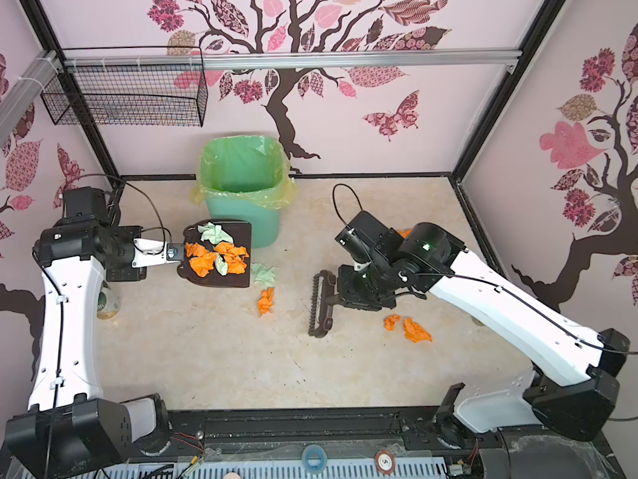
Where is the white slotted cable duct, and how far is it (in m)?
(179, 474), 0.708 m
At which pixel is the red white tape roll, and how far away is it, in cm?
(385, 462), 72.3 cm
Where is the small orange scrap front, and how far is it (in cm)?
(389, 322), 89.8 cm
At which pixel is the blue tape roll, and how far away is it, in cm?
(314, 457), 72.7 cm
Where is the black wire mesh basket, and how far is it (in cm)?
(177, 97), 83.9 cm
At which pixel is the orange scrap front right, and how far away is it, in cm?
(413, 329), 87.7 cm
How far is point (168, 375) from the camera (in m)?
0.837
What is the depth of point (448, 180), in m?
1.233
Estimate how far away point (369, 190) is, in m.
1.193
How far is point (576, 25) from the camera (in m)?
0.836
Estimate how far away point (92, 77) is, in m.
0.940
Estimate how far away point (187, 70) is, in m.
0.930
